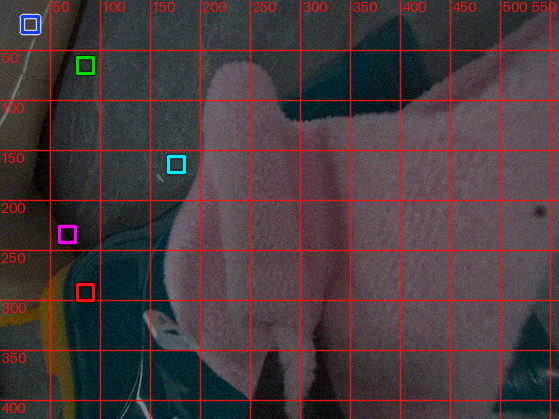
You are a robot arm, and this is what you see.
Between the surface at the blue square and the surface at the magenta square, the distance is 0.17 metres.
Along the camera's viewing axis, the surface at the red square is 0.16 metres out.
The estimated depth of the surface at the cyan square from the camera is 0.18 metres.
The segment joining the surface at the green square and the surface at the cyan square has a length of 0.12 metres.
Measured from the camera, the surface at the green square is 0.21 metres away.
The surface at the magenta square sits 0.25 metres from the camera.
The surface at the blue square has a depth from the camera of 0.20 metres.
